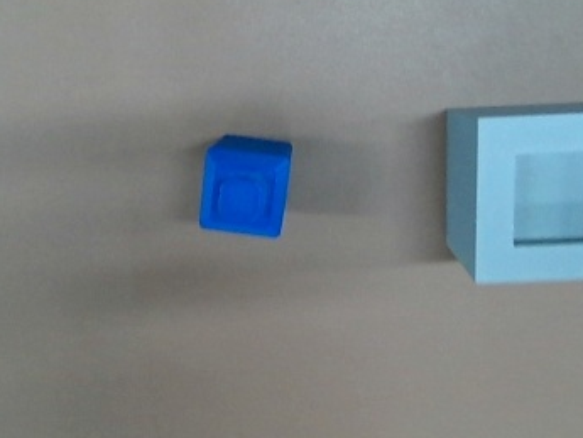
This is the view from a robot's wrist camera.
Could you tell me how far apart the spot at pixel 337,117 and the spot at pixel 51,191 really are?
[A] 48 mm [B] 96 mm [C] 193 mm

C

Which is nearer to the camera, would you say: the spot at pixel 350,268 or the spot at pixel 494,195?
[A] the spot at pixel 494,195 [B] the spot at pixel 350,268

A

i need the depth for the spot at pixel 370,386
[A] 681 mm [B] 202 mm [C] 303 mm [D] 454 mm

D

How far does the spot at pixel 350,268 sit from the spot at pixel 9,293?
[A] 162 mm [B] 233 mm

B

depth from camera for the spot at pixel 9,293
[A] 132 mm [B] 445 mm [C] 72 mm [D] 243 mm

B

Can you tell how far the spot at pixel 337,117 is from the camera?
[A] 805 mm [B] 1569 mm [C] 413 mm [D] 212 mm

C

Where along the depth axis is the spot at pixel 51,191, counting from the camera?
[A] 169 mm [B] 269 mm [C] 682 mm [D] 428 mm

D

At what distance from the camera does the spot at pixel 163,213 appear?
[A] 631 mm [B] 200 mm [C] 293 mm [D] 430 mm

D

